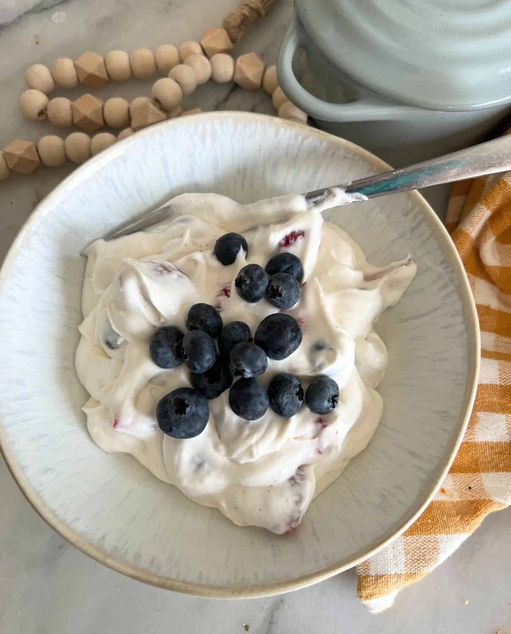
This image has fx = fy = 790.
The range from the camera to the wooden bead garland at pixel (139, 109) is 14.5 inches.
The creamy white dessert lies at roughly 12.2 inches from the camera.
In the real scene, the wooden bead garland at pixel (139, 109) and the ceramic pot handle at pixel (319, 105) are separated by 3.8 inches, point to point.
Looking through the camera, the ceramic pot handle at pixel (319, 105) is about 12.4 inches away.
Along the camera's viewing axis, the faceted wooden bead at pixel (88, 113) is 14.7 inches out.
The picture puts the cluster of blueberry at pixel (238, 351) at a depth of 10.9 inches.
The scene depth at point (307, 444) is 11.6 inches.
